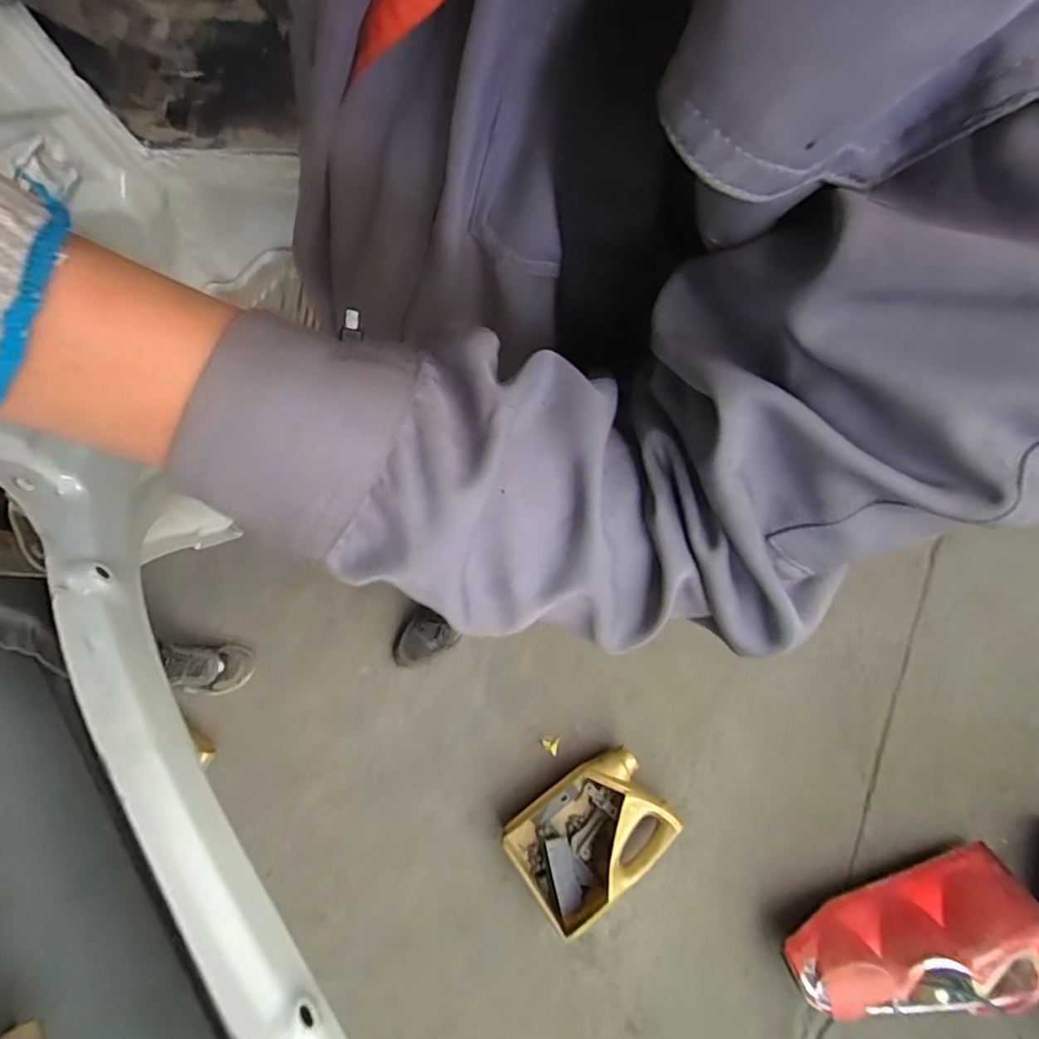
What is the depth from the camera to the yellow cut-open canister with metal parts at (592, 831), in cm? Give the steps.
Edges: (537, 899), (664, 800)
True size across the view ≈ 30.3 cm
Apparent size = √((664 − 537)² + (899 − 800)²) = 161 px
Focal length ≈ 580 px
Depth = focal length × true size / apparent size = 580 × 30.3 / 161 = 109.2 cm
